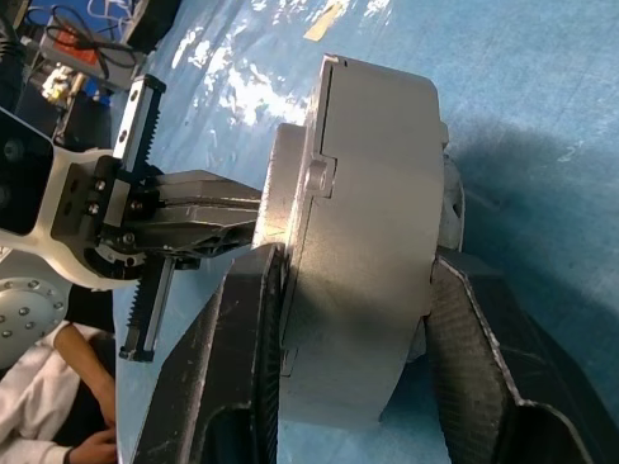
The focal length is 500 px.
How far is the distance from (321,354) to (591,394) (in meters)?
0.043

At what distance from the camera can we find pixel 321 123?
0.318 feet

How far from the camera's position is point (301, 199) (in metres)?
0.092

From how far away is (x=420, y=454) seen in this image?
4.76 inches

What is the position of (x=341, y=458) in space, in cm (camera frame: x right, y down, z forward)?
(0.9, 6.2, 14.2)

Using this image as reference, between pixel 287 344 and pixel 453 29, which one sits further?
pixel 453 29

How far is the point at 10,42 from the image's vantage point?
0.643 ft

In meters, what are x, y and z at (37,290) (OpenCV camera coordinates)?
(-0.147, 0.032, 0.268)

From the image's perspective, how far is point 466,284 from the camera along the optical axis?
76mm

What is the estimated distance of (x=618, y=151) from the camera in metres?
0.112

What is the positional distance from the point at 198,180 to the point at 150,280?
56 mm

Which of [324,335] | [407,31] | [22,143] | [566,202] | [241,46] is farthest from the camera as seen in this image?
[241,46]

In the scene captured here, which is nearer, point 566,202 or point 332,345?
point 332,345

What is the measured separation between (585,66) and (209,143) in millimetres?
286

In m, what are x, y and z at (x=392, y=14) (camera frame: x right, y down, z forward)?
(0.036, -0.095, 0.217)

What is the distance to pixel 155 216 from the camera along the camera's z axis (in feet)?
0.623

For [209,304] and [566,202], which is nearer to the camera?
[209,304]

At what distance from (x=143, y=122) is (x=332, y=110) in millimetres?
135

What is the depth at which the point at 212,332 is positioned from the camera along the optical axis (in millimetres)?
71

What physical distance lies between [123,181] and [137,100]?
0.131 ft

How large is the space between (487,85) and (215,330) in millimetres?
121

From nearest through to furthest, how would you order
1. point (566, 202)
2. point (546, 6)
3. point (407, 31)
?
point (566, 202) → point (546, 6) → point (407, 31)

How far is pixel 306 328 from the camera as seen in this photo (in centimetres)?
9.0
